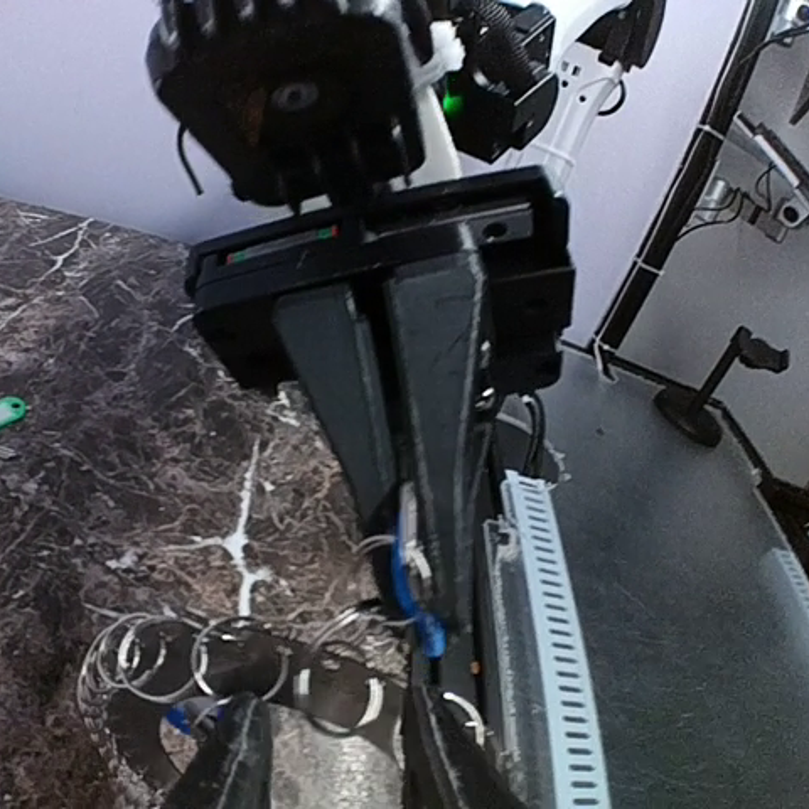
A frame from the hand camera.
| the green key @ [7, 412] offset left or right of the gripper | Left: 22 centimeters |
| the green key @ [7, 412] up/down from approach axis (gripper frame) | Down: 6 centimeters |
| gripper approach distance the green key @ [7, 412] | 26 centimeters |
